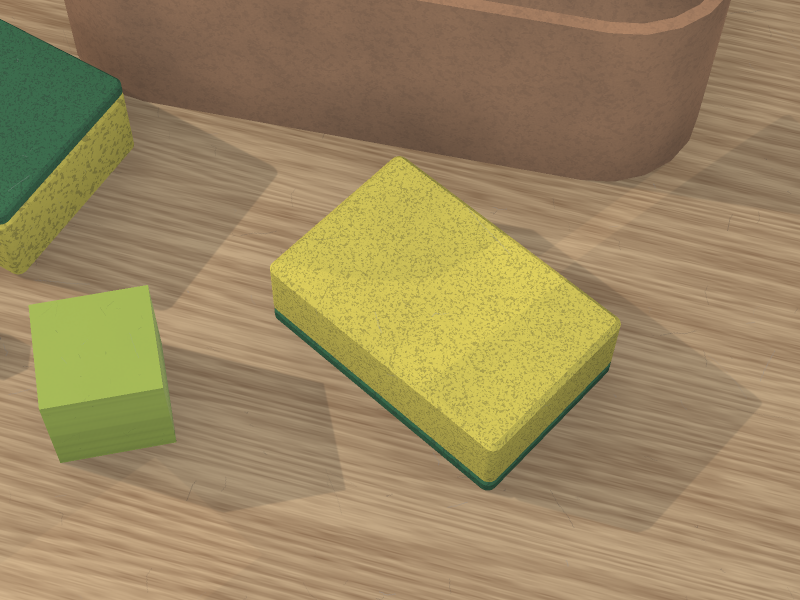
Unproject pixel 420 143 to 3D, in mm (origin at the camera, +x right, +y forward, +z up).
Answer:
(8, 610, 61)

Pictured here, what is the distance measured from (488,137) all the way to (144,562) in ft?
0.673

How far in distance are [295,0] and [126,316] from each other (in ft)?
0.418

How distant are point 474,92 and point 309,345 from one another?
11.1 cm

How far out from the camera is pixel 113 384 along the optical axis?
1.682 feet

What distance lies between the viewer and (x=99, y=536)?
1.734 ft

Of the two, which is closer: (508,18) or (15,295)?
(508,18)

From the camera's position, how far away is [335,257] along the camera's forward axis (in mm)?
547

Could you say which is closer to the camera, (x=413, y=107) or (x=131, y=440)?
(x=131, y=440)

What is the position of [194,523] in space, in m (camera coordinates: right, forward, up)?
(-0.070, 0.531, -0.076)

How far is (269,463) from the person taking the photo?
0.543 meters

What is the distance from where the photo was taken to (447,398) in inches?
20.43

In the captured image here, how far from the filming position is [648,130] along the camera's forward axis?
58.4 cm

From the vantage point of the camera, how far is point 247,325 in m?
0.572

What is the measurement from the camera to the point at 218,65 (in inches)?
23.43

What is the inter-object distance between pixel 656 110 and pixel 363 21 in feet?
0.369
